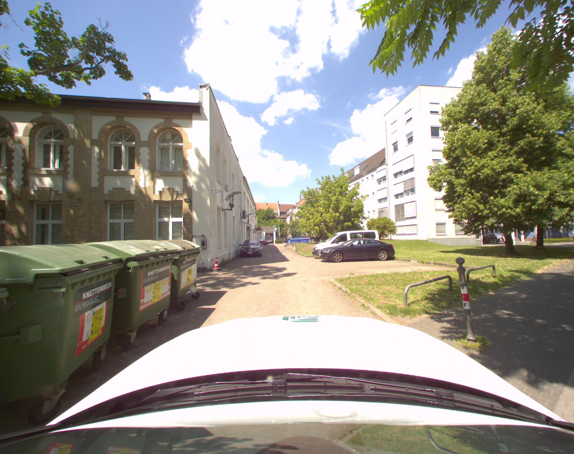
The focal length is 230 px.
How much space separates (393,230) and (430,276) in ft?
79.2

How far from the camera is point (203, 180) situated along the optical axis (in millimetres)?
11096

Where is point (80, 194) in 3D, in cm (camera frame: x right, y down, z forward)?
(-909, -141, 1062)

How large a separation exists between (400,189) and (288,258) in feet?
77.1

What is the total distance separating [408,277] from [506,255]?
1182 centimetres

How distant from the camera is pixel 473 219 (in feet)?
43.5

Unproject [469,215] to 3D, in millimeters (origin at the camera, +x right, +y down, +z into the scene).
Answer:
(10820, -689, 13113)

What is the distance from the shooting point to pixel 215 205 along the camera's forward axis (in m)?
12.1

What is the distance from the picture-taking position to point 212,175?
11.6 meters

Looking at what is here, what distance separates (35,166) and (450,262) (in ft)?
63.3

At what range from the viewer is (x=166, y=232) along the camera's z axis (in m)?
11.7

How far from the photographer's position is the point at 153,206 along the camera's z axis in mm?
11001

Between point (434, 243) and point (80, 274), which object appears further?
point (434, 243)

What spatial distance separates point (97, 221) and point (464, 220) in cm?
1952

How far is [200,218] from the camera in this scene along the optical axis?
1089 cm

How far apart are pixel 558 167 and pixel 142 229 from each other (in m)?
21.1

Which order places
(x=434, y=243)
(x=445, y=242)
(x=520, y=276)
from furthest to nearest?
(x=445, y=242) > (x=434, y=243) > (x=520, y=276)

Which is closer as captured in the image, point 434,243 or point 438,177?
point 438,177

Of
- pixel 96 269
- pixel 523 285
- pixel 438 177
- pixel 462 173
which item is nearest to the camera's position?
pixel 96 269

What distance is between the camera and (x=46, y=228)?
11.6 meters

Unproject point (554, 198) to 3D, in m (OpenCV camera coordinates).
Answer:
(13.37, -1.41, 10.82)

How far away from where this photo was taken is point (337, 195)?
23.4m

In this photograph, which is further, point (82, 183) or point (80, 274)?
point (82, 183)
